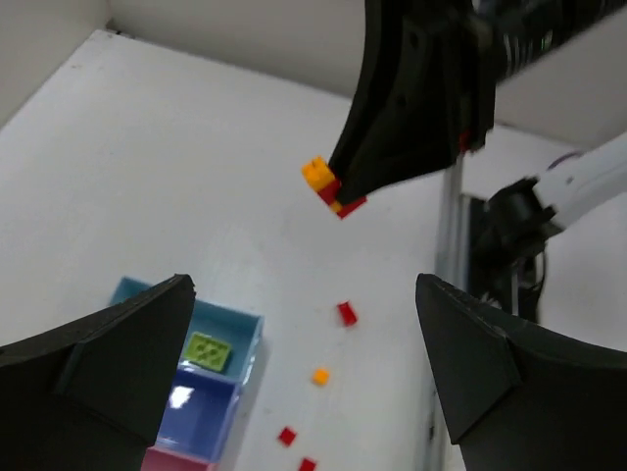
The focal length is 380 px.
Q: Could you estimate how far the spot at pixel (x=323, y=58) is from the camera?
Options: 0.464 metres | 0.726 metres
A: 0.726 metres
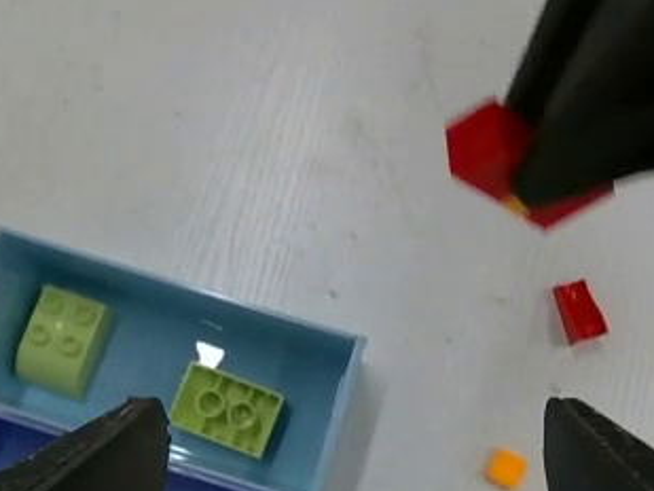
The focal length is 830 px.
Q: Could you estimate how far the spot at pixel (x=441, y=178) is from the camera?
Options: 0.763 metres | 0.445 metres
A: 0.445 metres
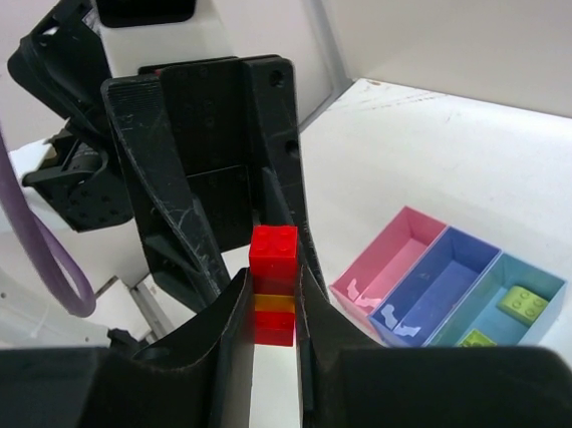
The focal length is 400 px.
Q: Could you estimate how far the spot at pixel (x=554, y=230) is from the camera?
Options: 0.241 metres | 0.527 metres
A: 0.527 metres
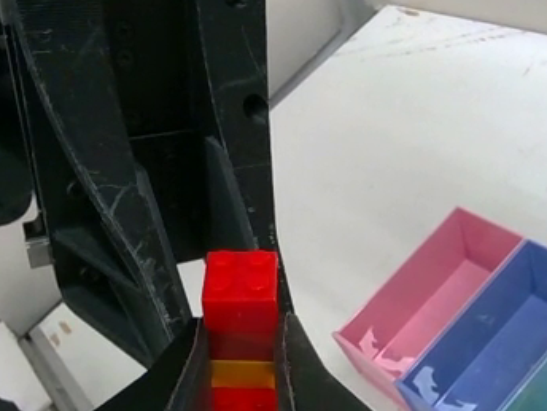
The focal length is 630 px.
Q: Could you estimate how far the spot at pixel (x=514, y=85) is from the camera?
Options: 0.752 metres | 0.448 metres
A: 0.752 metres
